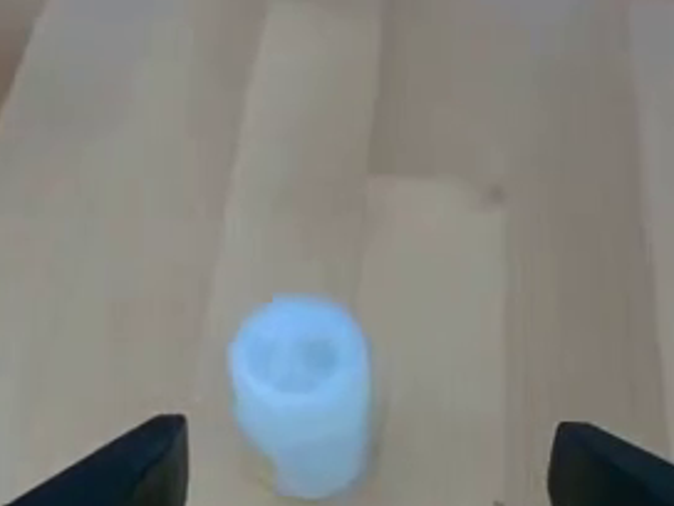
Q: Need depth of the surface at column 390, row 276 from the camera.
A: 262 millimeters.
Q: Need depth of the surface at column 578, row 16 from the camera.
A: 327 millimeters.
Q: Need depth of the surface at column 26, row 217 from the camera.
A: 277 millimeters.
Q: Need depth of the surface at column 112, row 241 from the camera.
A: 271 millimeters.
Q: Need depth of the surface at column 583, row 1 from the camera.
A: 331 millimeters.
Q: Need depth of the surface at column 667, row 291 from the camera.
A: 258 millimeters.
